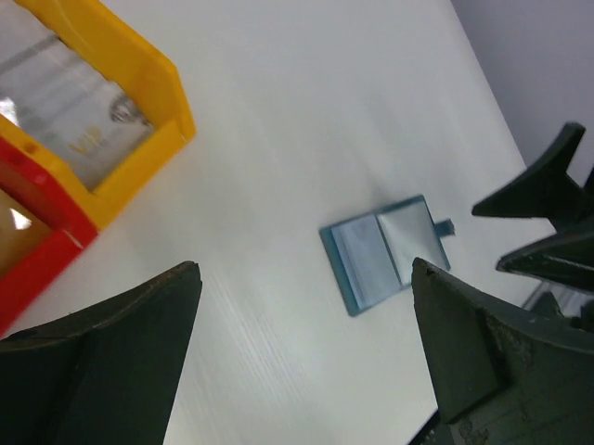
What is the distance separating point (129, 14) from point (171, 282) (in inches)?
13.41

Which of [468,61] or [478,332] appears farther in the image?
[468,61]

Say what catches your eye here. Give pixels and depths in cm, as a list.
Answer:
- red tray [37,269]: 22.6 cm
- loose card [74,120]: 27.5 cm
- yellow tray [139,65]: 27.6 cm

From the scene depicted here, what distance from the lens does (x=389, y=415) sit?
39.5cm

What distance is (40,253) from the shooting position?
0.23 meters

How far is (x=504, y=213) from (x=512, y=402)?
352mm

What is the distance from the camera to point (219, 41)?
395mm

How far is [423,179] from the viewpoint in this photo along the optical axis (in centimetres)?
53.1

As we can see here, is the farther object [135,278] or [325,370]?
[325,370]

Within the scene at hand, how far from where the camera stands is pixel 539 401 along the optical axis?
6.6 cm

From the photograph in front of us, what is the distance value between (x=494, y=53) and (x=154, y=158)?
2.488 ft

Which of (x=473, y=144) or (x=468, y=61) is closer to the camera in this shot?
(x=473, y=144)

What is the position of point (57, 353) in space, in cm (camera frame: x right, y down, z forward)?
(-4.4, 2.4, 6.5)

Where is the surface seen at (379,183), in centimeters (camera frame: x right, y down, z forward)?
(10.2, -5.3, 47.6)

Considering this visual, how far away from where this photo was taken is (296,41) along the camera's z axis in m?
0.46

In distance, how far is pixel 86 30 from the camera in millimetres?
271

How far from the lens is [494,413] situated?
83 millimetres

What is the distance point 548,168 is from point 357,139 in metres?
0.22
